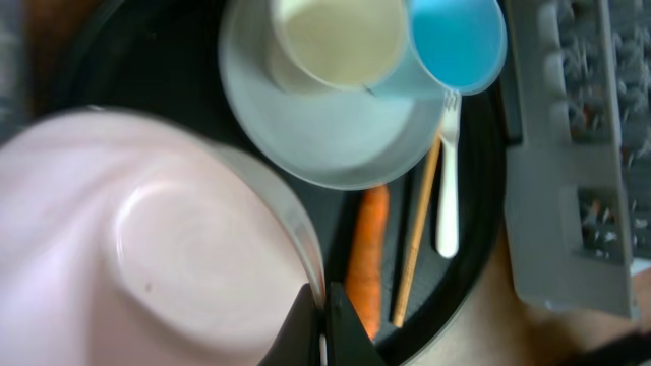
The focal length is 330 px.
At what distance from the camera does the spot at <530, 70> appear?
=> The depth of the spot at <530, 70> is 29 centimeters.
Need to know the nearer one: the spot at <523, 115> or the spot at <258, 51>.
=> In the comparison between the spot at <523, 115> and the spot at <258, 51>, the closer to the camera is the spot at <258, 51>.
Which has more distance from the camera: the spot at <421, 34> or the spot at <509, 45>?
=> Comparing how far the spot at <509, 45> and the spot at <421, 34> are from the camera, the farther is the spot at <509, 45>.
